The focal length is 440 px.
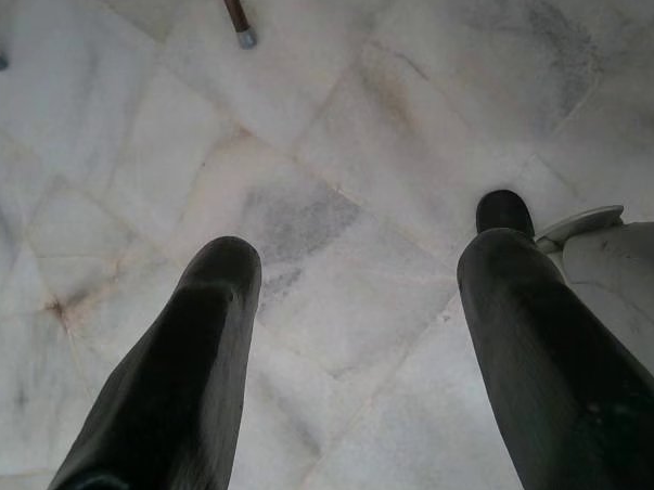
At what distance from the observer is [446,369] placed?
0.622 meters

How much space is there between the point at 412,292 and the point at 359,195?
0.155 metres

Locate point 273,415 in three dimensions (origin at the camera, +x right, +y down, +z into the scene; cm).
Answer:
(-8.4, 26.8, 69.5)

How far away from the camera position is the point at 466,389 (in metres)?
0.619

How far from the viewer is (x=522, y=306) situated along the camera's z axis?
7.5 cm

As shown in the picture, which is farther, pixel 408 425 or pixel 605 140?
pixel 408 425

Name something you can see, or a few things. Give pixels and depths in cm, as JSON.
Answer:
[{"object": "pale tiled floor", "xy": [337, 123], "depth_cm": 61.5}]

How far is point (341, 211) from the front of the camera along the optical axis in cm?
63.0

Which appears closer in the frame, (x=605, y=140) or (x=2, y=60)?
(x=605, y=140)

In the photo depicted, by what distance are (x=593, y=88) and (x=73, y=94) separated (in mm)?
766

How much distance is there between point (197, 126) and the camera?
664 millimetres

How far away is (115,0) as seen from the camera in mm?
670

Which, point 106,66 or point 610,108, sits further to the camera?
point 106,66

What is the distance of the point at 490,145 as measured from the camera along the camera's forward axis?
575 millimetres

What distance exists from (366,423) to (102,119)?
2.062 feet

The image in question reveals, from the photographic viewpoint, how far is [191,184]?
0.680 meters

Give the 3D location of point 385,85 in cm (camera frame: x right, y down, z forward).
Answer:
(7.9, -21.7, 59.5)

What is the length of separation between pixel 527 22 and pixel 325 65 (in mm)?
265
